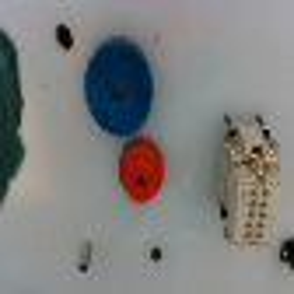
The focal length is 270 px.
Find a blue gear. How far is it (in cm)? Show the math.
Pixel: (117, 85)
Endpoints: (85, 87), (152, 87)
Apparent size = 152 − 85 = 67 px
Real size ≈ 6.5 cm
Depth = focal length × real size / apparent size = 270 × 6.5 / 67 = 26.2 cm
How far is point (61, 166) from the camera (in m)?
0.308
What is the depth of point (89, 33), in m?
0.260
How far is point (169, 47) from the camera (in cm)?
26.0
